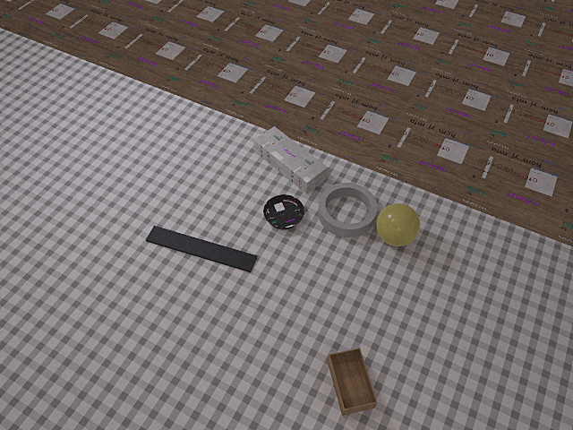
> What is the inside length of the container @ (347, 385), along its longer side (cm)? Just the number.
7.2
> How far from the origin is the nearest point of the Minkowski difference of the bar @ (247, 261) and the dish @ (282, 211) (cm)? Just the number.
5.9
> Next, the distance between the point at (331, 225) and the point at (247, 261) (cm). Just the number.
14.8
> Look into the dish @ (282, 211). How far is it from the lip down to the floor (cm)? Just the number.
1.1
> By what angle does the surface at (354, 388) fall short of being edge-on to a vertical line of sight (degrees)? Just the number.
90
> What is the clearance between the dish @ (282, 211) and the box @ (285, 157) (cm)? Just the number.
2.7
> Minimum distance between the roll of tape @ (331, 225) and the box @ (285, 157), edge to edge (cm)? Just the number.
2.8
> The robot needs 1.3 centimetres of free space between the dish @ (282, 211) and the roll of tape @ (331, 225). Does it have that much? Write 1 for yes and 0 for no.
1
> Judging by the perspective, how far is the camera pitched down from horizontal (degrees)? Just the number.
54
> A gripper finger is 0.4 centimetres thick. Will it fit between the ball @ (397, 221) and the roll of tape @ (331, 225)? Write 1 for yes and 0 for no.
1
